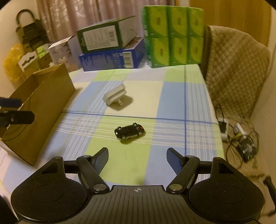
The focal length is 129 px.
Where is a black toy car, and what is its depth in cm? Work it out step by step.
Location: (129, 132)
Endpoints: (115, 135), (143, 128)
Apparent span = sqrt((143 - 115)^2 + (135 - 128)^2) = 29 px
Physical span: about 6.6 cm
Distance = focal length * physical span / apparent span = 129 * 6.6 / 29 = 29.4 cm
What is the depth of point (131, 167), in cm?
24.8
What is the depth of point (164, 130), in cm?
29.9
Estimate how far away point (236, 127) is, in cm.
57.1
